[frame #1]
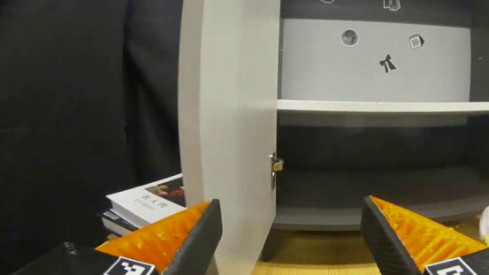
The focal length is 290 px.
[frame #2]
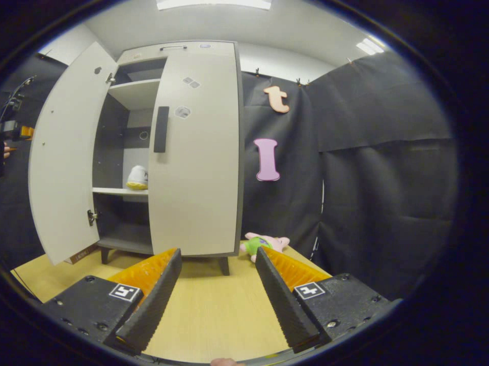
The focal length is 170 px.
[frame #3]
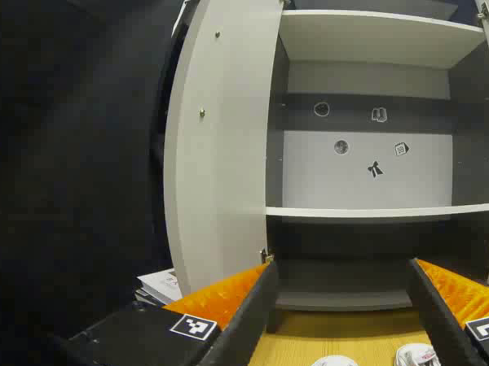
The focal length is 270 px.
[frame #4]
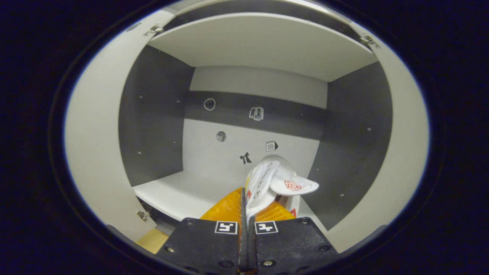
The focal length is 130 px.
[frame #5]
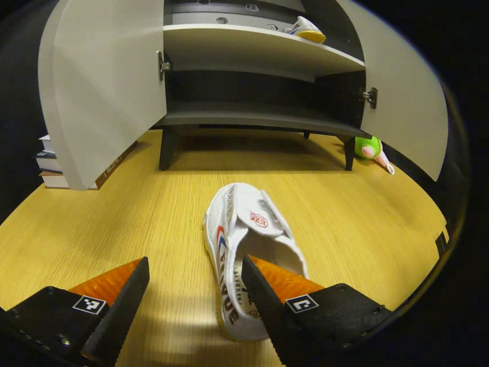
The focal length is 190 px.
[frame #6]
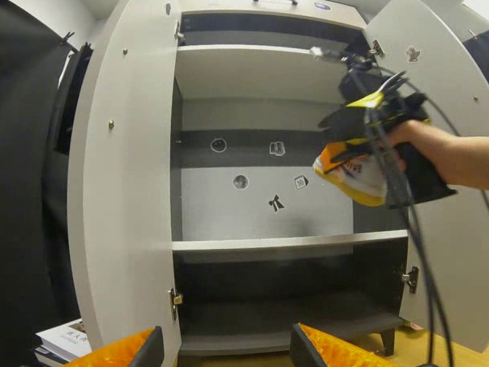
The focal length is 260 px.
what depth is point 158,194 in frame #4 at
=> 0.231 m
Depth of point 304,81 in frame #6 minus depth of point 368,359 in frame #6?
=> 0.521 m
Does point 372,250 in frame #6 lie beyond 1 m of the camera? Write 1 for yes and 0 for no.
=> 0
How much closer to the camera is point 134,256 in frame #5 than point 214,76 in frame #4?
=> 0.201 m
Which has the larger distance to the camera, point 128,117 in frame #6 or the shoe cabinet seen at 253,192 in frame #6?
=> the shoe cabinet seen at 253,192 in frame #6
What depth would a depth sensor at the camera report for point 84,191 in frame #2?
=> 0.316 m
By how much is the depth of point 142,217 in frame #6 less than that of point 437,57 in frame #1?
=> 0.275 m
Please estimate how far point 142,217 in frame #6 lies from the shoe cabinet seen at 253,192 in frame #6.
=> 0.445 m
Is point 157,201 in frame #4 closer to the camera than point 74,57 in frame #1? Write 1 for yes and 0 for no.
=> 1
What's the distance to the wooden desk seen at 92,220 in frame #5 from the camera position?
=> 0.196 m
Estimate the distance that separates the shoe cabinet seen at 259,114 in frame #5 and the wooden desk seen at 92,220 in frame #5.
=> 0.353 m
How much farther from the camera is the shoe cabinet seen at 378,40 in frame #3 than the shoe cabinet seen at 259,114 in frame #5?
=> 0.126 m
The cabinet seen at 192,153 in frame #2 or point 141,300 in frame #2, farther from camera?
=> the cabinet seen at 192,153 in frame #2
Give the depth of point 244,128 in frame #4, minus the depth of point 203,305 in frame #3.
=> 0.277 m
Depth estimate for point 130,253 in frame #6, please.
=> 0.209 m
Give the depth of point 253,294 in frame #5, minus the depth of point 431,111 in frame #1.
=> -0.218 m
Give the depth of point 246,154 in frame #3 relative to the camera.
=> 0.356 m
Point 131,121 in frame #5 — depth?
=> 0.146 m
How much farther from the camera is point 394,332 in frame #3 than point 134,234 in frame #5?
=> 0.199 m
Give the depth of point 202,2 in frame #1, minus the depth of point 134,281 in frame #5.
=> 0.038 m
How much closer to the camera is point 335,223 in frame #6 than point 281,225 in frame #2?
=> 0.390 m
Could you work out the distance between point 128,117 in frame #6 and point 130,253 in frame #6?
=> 0.145 m
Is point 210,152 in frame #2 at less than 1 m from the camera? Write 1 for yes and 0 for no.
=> 1
